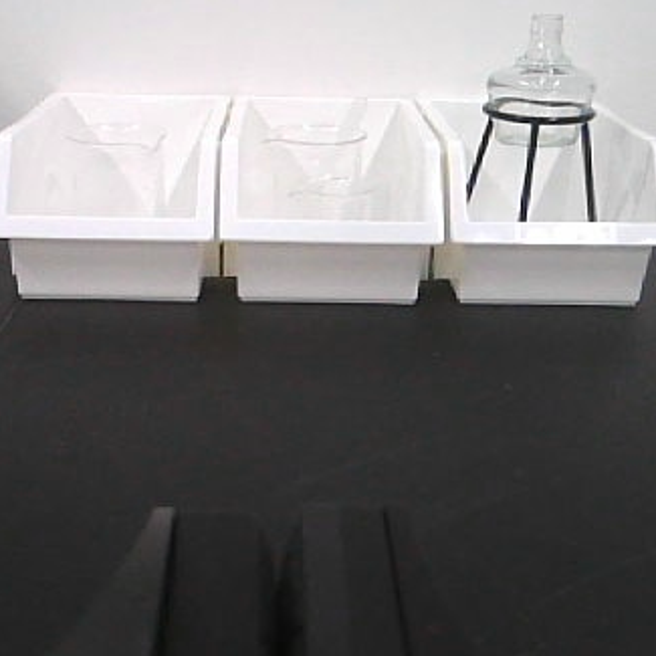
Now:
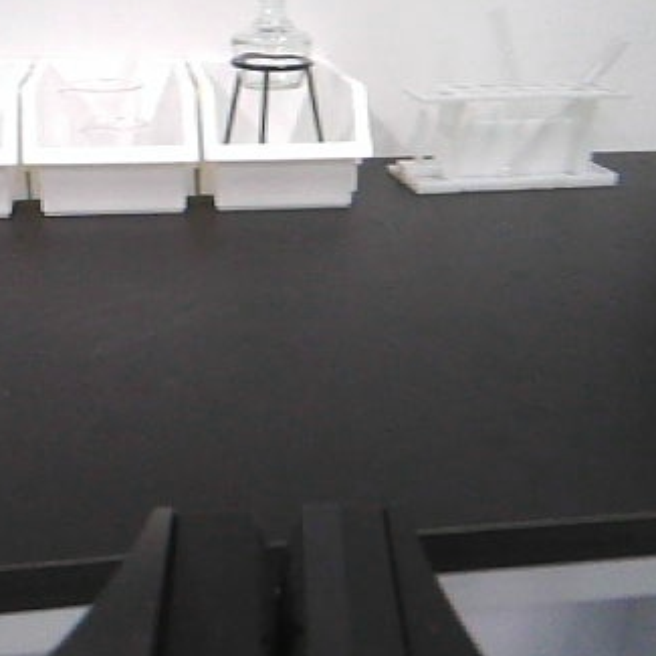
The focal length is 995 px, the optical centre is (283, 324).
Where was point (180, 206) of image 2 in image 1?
[411, 296]
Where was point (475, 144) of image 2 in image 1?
out of view
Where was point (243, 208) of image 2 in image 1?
[493, 302]
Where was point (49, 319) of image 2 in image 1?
[257, 492]
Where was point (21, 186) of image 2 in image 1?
[213, 260]
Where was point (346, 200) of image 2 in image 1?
[631, 297]
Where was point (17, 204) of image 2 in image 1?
[206, 283]
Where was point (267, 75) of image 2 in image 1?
[535, 129]
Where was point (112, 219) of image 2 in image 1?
[324, 310]
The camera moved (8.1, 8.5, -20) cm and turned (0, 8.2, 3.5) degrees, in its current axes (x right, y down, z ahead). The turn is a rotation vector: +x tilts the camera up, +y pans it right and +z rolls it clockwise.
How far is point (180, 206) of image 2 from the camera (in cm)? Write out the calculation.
Same point in image 1: (411, 296)
Lens distortion: small
With the camera's turn undone = (411, 296) rotated by (0, -8.2, -3.5) degrees = (266, 293)
Disparity in y = 293 - 206 = 87 px
Pixels from centre = 293 - 324 = -31 px
Depth = (focal length × move down - pixels from centre × move ahead) / disparity = (995 × 8.5 - (-31) × (-20)) / 87 = (8457.5 - 620) / 87 = 7837.5 / 87 = 90.1 cm
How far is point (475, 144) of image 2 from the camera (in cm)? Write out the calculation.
Same point in image 1: out of view, so can't triangulate
Estimated depth ≈ 100.3 cm
